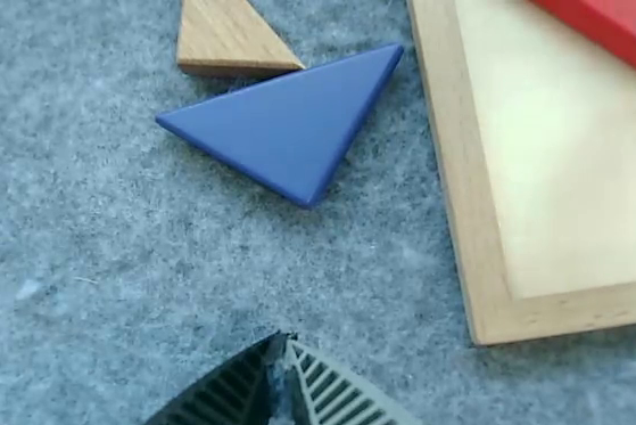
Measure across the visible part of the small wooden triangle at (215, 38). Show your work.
Physical span ≈ 2.6 cm
Edges: (179, 38), (280, 38)
Span in the image = 280 - 179 = 101 px
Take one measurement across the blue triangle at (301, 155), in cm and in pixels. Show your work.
Physical span ≈ 3.3 cm
Edges: (277, 77), (316, 202)
Span in the image = √((316 - 277)² + (202 - 77)²) = 131 px
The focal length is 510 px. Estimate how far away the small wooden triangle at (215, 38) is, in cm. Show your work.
Distance from the camera = focal length · physical span / span in the image = 510 · 2.6 / 101 = 13.1 cm
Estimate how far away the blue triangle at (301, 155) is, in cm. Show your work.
Distance from the camera = focal length · physical span / span in the image = 510 · 3.3 / 131 = 12.8 cm
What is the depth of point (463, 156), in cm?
12.5
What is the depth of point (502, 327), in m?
0.120
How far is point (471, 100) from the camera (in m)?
0.126
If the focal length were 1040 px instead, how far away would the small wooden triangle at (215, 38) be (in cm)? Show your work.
Distance from the camera = focal length · physical span / span in the image = 1040 · 2.6 / 101 = 26.8 cm
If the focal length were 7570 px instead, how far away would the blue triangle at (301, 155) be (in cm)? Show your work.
Distance from the camera = focal length · physical span / span in the image = 7570 · 3.3 / 131 = 190.7 cm
